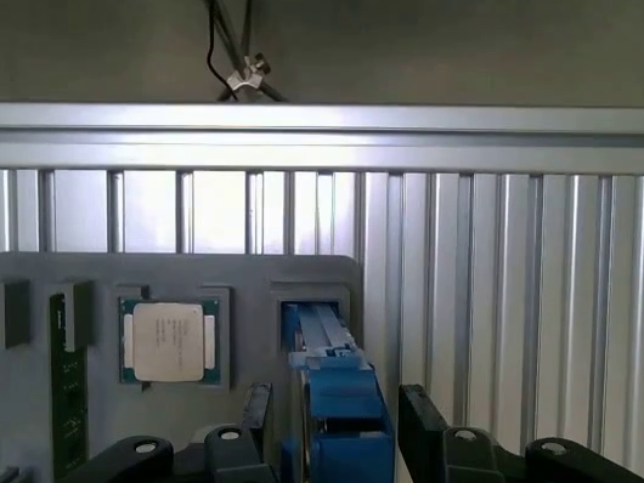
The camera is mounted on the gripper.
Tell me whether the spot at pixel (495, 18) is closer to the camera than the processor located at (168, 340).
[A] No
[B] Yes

[A] No

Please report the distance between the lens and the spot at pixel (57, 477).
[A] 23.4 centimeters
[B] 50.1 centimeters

[A] 23.4 centimeters

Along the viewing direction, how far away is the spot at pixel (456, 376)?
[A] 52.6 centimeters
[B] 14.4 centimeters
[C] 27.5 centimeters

[C] 27.5 centimeters

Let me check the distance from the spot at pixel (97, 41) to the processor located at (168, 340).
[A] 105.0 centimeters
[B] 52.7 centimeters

[A] 105.0 centimeters

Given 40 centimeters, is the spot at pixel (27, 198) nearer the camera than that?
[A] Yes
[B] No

[A] Yes

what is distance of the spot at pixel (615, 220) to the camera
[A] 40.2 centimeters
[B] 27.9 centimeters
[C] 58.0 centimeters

[B] 27.9 centimeters

